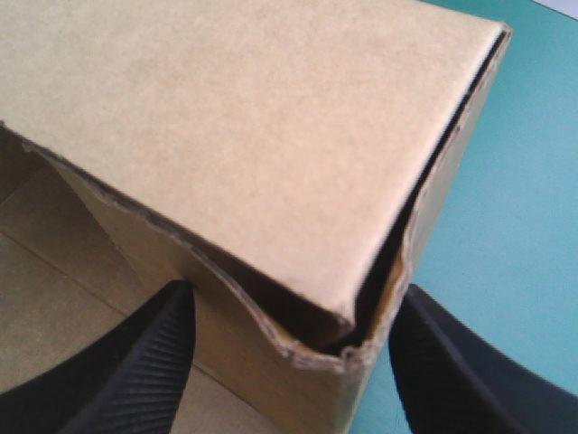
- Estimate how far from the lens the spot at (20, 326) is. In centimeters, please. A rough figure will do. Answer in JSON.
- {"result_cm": 27}
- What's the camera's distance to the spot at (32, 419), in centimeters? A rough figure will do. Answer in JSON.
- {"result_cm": 6}
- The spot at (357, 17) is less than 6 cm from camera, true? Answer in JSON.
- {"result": false}
